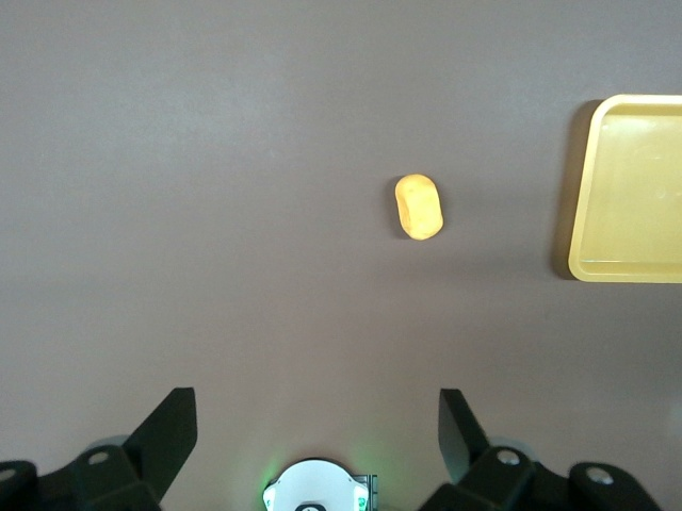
- Find the true width of the potato.
- 6.0 centimetres
- Work out how long the potato is.
- 9.2 centimetres
- Find the depth of the tray.
- 62.6 centimetres
